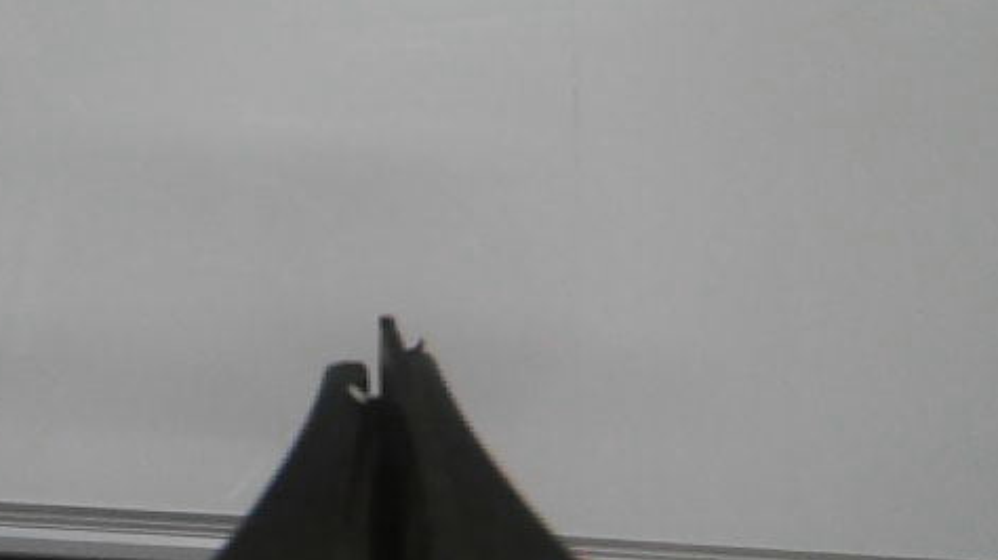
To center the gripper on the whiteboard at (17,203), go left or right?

left

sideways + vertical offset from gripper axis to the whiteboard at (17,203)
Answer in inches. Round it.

5 left, 3 down

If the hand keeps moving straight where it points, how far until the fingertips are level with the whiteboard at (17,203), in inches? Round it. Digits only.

9

